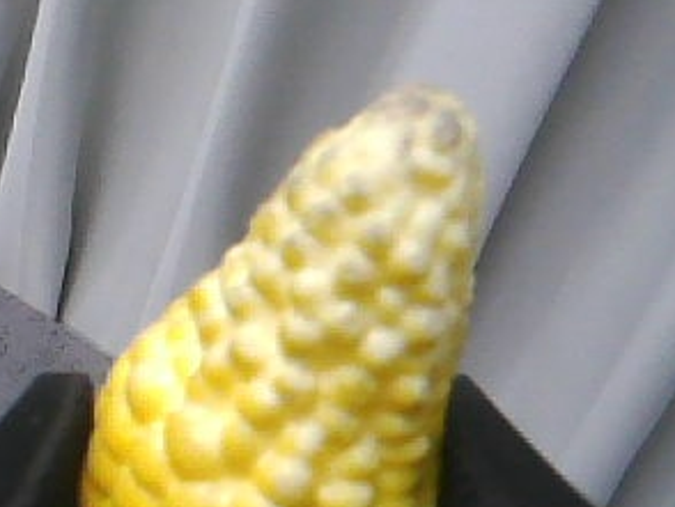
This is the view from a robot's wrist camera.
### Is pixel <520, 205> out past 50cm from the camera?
Yes.

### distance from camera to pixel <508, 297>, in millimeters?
672

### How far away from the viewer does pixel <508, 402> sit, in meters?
0.693

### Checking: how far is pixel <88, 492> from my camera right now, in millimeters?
109

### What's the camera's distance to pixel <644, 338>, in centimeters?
59.4

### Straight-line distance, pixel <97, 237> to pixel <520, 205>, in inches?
11.8

